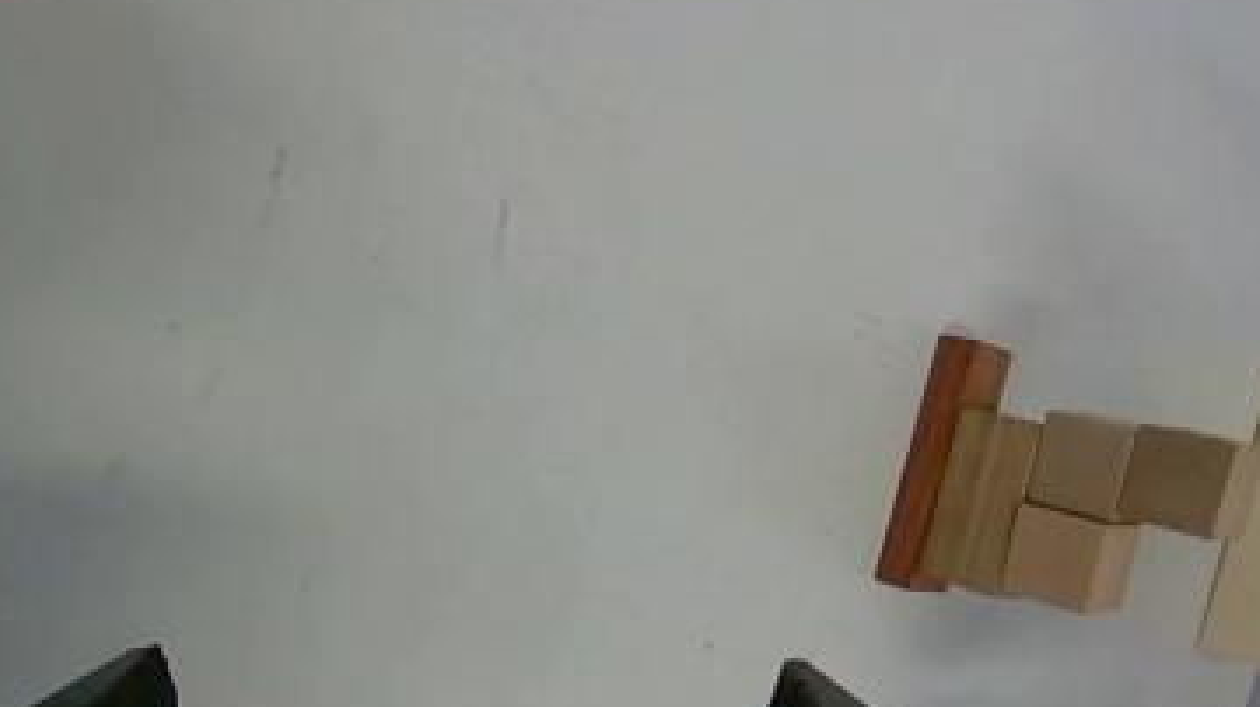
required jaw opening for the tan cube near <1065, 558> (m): 0.037
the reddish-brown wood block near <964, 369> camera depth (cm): 46.7
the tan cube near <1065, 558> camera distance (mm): 437
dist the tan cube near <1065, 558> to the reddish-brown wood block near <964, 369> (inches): 2.9
